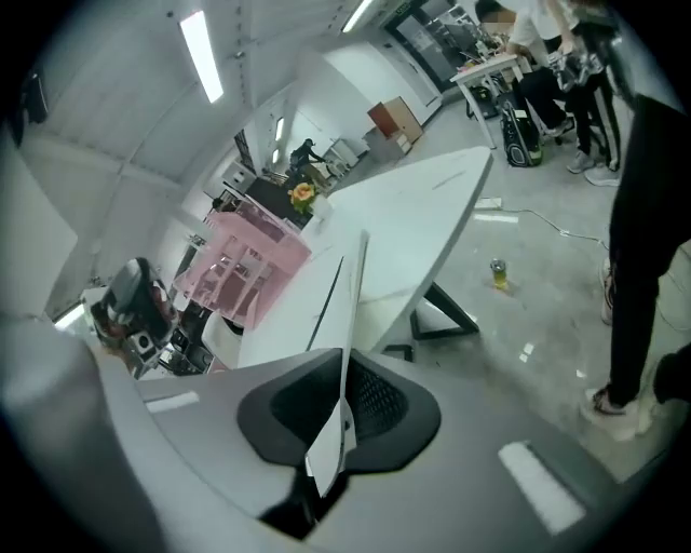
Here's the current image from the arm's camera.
Q: distance between point x=341, y=142 and point x=396, y=156? Answer in metres. Digits only.
Answer: 1.68
Is point x=354, y=179 in front of point x=283, y=284, as seen from the camera? Reply YES or NO.
Answer: NO.
how far point x=283, y=284 from point x=354, y=179
Answer in metres. Digits only.
Answer: 3.78
Taking depth into account, what's the distance between point x=292, y=264 and point x=459, y=320? Answer in metres. Digits only.
Answer: 0.65
Please compare point x=341, y=142 and point x=459, y=320 and say which is nearer to the camera.
Answer: point x=459, y=320
What's the camera's distance to point x=333, y=184? Answer in metres. Digits only.
Answer: 3.86
Quick one: point x=396, y=156 or point x=292, y=264, which is farther out from the camera?
Answer: point x=396, y=156
